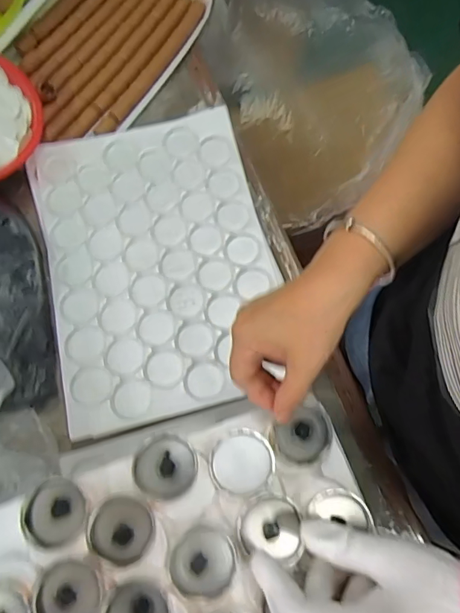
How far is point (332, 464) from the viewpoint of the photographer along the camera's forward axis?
35.0cm

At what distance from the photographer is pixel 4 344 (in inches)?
21.01

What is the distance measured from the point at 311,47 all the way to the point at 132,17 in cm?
36.9

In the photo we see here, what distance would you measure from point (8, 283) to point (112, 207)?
0.606ft

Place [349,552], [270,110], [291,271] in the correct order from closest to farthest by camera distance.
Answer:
1. [349,552]
2. [291,271]
3. [270,110]

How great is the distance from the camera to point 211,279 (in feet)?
2.033

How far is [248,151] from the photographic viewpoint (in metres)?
0.876

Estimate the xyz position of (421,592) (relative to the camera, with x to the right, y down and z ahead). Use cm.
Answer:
(10.2, 15.3, 23.4)

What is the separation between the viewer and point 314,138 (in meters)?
0.875

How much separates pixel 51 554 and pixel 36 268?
0.379 m

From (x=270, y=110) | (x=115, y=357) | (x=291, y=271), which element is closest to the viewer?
(x=115, y=357)

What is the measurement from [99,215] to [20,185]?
15.7 cm

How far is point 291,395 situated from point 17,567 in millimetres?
236

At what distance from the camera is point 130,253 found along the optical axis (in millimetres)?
633

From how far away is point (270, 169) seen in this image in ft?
2.907

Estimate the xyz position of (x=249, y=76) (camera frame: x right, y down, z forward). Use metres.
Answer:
(0.038, -0.455, 0.869)

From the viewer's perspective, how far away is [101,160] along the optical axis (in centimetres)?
67.4

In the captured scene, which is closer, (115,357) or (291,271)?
(115,357)

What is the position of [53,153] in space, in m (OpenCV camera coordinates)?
(-0.268, -0.232, 0.664)

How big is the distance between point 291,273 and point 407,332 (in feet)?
1.016

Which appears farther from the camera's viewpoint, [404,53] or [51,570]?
[404,53]

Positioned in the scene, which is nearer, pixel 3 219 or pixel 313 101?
pixel 3 219

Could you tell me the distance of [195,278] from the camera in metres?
0.621
